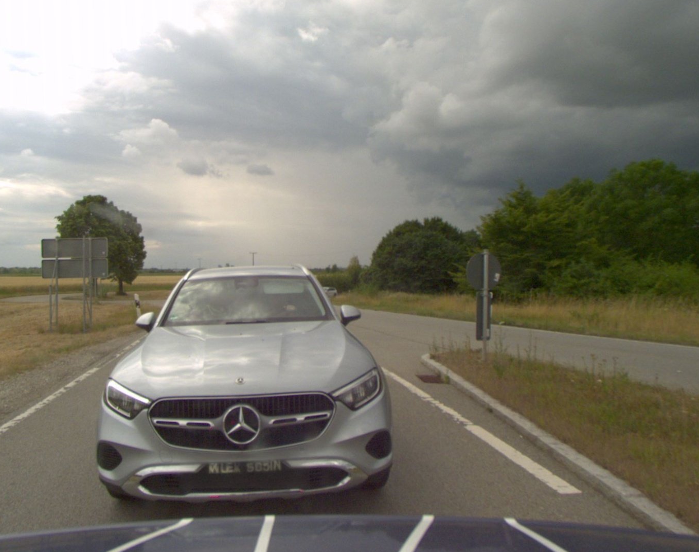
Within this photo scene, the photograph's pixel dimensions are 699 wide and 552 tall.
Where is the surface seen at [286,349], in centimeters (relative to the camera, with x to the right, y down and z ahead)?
(-52, 56, 354)

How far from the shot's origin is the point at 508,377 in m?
6.81

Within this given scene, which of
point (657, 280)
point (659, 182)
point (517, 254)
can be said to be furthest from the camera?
point (659, 182)

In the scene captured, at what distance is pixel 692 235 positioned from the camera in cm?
2711

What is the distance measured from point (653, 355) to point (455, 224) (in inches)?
1678

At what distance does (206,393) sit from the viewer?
8.46 feet

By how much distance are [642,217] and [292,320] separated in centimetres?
2737

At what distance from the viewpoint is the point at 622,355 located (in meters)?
10.8

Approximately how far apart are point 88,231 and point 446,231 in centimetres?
3533

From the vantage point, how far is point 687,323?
46.1 feet

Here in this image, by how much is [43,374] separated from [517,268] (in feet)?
77.1

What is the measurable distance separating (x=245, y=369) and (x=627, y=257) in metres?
29.3

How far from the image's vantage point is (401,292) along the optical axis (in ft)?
128

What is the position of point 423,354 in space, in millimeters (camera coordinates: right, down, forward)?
(1382, 1602, 9896)

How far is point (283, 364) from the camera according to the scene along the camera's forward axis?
311 cm

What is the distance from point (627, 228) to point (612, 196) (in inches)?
99.6

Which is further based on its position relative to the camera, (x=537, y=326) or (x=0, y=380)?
(x=537, y=326)

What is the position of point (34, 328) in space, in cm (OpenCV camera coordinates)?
(-1077, 179, 1430)

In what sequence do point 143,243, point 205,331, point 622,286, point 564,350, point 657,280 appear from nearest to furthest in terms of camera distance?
point 205,331, point 564,350, point 657,280, point 622,286, point 143,243

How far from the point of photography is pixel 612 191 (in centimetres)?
3083

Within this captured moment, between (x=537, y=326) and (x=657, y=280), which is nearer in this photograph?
(x=537, y=326)

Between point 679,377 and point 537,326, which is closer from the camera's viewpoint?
point 679,377

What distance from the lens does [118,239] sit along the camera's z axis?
35392mm
